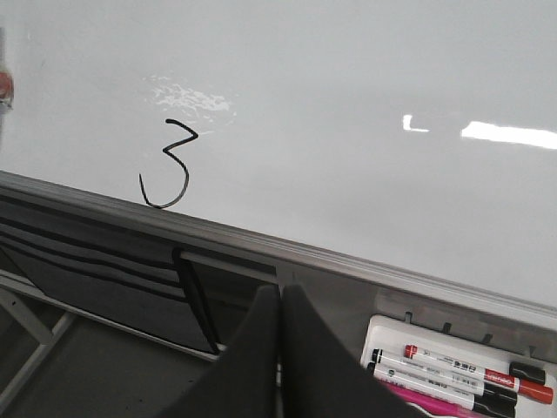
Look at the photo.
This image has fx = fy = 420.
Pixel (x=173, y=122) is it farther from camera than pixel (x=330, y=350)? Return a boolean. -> true
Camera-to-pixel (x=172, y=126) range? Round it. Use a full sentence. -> From the look of it, pixel (x=172, y=126) is 41 cm from the camera.
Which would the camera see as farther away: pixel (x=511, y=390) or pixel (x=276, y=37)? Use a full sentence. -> Of pixel (x=511, y=390) and pixel (x=276, y=37), the more distant from the viewpoint is pixel (x=511, y=390).
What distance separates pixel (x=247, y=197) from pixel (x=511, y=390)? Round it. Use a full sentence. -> Pixel (x=511, y=390) lies at a distance from pixel (x=247, y=197) of about 33 cm.
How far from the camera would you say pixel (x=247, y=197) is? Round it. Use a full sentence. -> Pixel (x=247, y=197) lies at roughly 40 cm from the camera.
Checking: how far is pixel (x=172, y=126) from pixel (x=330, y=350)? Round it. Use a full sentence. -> A straight line from pixel (x=172, y=126) to pixel (x=330, y=350) would be 36 cm long.
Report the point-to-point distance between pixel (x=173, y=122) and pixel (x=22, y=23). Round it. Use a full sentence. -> Pixel (x=173, y=122) and pixel (x=22, y=23) sit about 21 cm from each other.
